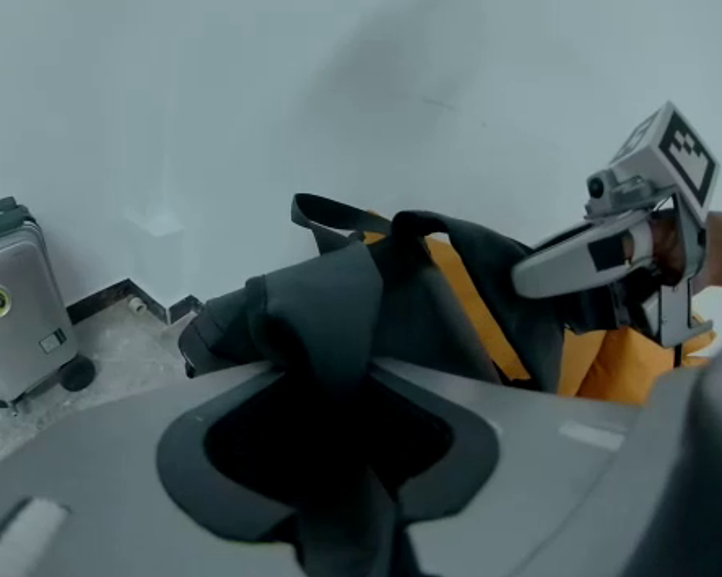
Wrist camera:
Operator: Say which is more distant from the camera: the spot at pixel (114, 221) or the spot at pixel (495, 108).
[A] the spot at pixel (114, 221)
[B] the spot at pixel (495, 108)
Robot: A
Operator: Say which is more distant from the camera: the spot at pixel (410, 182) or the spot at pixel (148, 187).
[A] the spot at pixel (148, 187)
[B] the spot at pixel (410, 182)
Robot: A
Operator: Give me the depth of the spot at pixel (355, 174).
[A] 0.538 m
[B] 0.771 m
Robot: A
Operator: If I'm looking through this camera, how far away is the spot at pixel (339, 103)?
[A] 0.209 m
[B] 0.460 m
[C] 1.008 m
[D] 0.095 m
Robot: B
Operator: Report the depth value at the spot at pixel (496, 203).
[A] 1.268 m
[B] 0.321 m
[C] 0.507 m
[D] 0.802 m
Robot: C
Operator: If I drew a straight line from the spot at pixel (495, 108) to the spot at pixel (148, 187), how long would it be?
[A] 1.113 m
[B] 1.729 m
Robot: A
